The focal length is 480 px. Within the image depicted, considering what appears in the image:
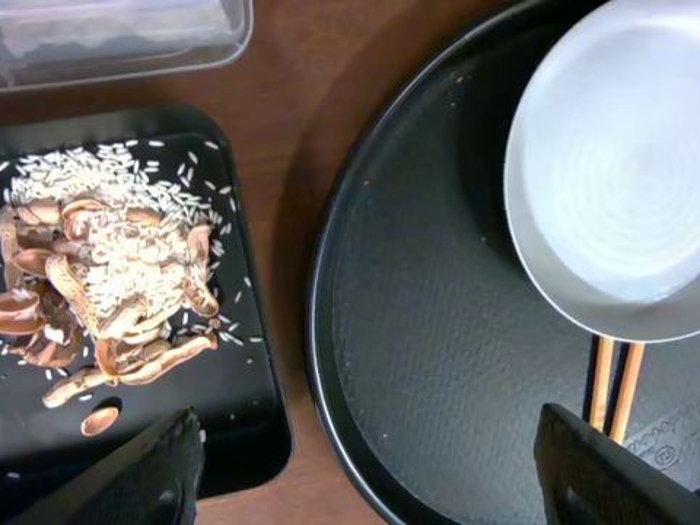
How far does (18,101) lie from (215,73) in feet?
0.30

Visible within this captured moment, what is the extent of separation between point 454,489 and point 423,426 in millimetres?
51

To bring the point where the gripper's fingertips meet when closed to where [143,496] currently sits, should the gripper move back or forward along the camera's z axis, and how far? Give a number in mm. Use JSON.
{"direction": "back", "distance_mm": 21}

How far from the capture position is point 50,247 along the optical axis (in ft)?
0.77

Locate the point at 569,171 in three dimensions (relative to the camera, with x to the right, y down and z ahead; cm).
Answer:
(12.3, -5.1, 25.9)

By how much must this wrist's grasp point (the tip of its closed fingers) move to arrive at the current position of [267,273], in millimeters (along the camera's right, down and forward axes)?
(-48, -28, 166)

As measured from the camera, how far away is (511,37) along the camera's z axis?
24.3 centimetres

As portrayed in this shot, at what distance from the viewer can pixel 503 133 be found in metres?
0.26

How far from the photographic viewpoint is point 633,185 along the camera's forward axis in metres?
0.26

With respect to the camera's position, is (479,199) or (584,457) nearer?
(584,457)

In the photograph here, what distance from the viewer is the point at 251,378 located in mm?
269

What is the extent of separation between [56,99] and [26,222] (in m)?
0.06

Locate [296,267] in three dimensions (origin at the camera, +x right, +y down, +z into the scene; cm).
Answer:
(-2.9, 0.3, 26.2)

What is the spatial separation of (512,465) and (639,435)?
0.295 feet

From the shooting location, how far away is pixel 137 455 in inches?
2.88

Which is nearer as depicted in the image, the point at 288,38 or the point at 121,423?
the point at 288,38

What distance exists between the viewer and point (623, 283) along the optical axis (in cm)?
27.3

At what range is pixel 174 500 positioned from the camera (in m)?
0.09

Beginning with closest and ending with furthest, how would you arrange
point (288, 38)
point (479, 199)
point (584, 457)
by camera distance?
1. point (584, 457)
2. point (288, 38)
3. point (479, 199)

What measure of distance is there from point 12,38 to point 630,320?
0.34 meters

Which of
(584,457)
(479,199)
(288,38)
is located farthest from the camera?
(479,199)

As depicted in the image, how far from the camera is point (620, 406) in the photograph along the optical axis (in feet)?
0.96

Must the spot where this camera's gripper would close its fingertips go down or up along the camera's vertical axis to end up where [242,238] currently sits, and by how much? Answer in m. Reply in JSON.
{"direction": "up", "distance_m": 0.046}

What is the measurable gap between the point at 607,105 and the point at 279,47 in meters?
0.18

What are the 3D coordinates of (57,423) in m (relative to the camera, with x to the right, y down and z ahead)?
(-0.158, 0.087, 0.262)

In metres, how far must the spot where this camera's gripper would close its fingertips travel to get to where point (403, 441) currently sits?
0.21

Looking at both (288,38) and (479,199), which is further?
(479,199)
